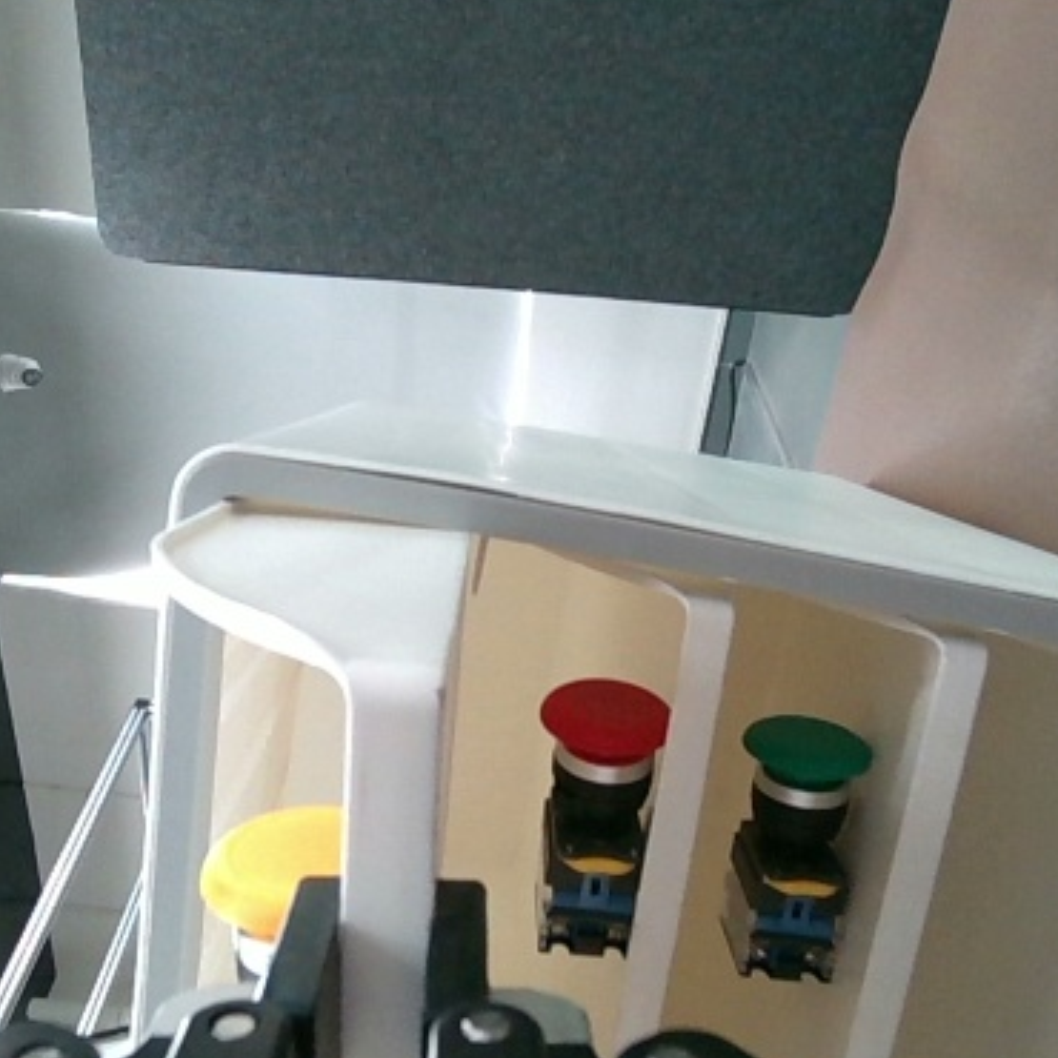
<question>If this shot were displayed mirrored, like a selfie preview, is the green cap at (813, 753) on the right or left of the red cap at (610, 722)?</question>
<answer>left</answer>
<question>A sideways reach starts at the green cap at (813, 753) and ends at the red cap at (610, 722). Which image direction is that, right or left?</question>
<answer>left</answer>
